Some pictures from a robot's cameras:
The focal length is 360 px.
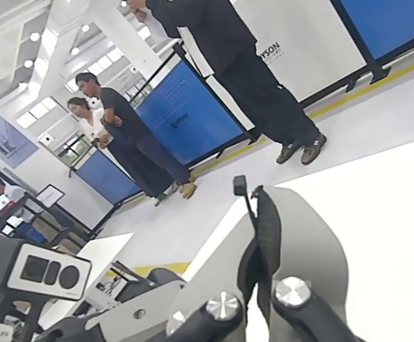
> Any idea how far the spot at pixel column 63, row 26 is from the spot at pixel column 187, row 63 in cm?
311
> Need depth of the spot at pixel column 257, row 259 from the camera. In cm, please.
11
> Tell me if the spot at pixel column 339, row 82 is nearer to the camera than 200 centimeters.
No
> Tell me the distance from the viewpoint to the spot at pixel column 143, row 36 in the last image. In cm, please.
568
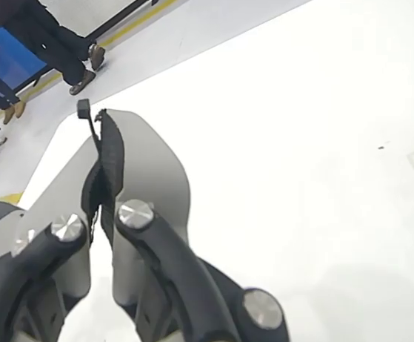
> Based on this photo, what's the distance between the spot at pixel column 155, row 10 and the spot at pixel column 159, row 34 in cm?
37
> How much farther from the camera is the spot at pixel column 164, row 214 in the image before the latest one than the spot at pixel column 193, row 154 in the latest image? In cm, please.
331
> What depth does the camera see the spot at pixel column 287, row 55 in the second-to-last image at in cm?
265
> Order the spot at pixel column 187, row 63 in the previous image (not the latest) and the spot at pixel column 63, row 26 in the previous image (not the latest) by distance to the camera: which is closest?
spot at pixel column 187, row 63 in the previous image (not the latest)
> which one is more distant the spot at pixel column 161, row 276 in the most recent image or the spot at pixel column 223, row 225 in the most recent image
spot at pixel column 223, row 225 in the most recent image
